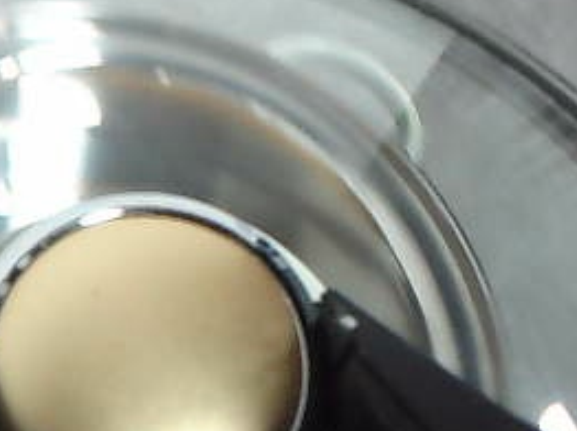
Report the depth value at the point at <69, 372>. -> Roughly 11.4 centimetres.
Estimate how far from the lens the point at <496, 152> is. -> Roughly 53.7 centimetres.
Which is closer: the point at <518, 260>, the point at <124, 324>? -> The point at <124, 324>.
